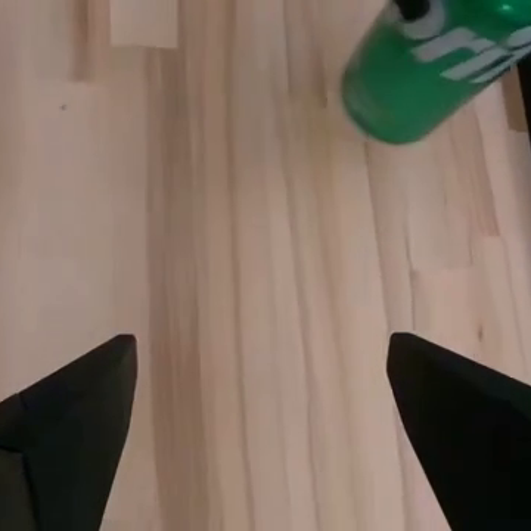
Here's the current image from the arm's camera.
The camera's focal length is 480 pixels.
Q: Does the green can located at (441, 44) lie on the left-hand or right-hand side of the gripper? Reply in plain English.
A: Horizontally, the green can located at (441, 44) is offset from the gripper to the right.
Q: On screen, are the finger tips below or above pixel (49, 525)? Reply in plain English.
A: The finger tips appear above pixel (49, 525) in the camera image.
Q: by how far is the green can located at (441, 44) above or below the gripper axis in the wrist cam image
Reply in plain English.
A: The gripper's vertical error to the green can located at (441, 44), expressed in its own frame, is 2.9 in up.
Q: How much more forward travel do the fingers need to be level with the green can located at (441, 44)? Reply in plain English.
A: Counting only the direction the gripper points, the green can located at (441, 44) is ahead of the jaw tips by 4.8 in.
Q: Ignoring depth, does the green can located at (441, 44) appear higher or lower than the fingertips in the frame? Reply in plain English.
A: The green can located at (441, 44) is higher in the frame.
